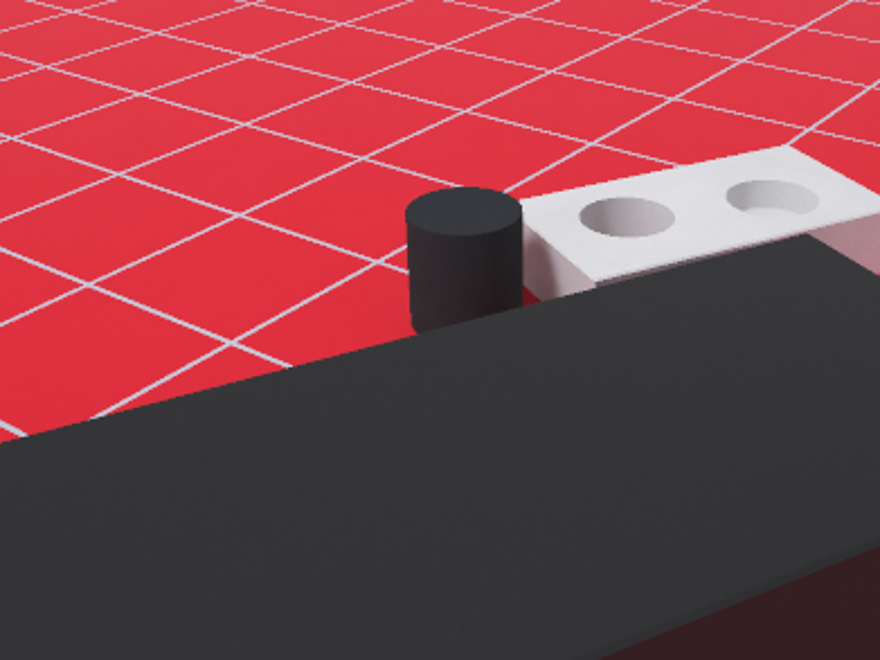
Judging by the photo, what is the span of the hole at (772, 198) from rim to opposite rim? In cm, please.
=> 2.2 cm
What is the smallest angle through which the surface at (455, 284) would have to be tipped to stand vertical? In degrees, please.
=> 0 deg
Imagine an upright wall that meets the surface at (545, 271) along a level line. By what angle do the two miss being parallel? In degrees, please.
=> 0 deg
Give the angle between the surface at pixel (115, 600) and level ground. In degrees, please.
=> 0 deg
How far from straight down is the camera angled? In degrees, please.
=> 61 deg
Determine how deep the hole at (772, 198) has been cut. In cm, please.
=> 0.7 cm
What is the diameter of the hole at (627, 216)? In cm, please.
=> 2.2 cm
